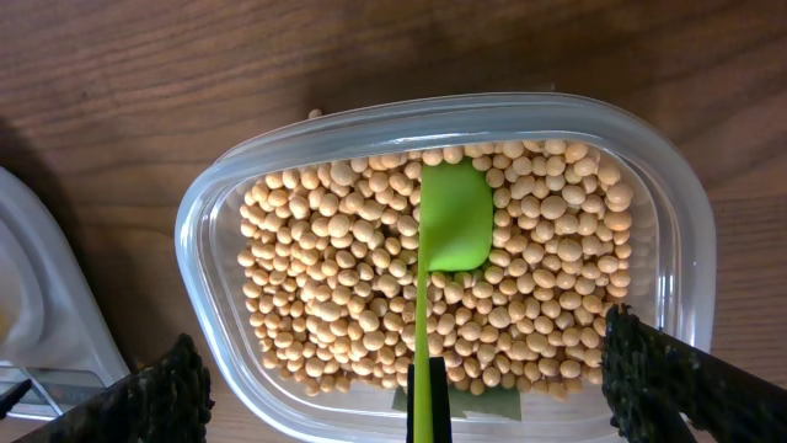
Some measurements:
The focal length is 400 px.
Which would be closer to the fingertips, the white scale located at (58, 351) or the green spoon? Answer in JSON.
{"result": "green spoon"}

